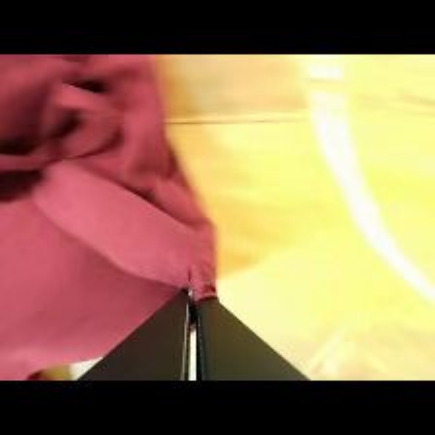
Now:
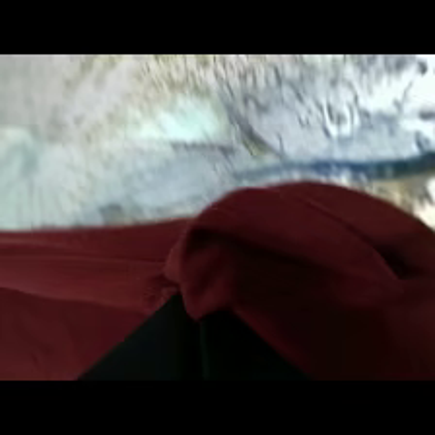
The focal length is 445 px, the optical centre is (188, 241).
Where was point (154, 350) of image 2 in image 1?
on the gripper
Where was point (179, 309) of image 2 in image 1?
on the gripper
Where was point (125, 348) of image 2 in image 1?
on the gripper
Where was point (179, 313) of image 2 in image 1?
on the gripper
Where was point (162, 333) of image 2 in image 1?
on the gripper
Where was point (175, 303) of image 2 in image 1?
on the gripper
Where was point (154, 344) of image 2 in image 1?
on the gripper
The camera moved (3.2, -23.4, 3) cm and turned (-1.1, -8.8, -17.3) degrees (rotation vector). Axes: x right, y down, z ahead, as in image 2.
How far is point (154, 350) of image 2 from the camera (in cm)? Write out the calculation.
Same point in image 1: it moves with the camera, so can't triangulate
Depth by eye: about 13.8 cm
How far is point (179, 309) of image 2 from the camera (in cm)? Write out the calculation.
Same point in image 1: it moves with the camera, so can't triangulate
Depth by eye: about 17.3 cm
